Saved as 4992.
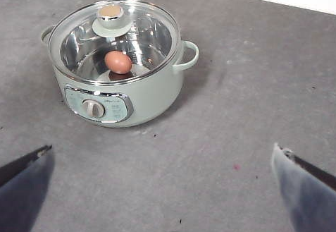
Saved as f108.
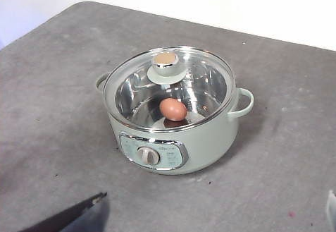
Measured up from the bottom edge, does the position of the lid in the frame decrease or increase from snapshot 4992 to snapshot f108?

decrease

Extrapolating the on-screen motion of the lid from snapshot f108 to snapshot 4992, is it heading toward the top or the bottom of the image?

the top

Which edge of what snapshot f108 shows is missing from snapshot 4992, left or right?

left

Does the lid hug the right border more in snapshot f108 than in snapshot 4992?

yes

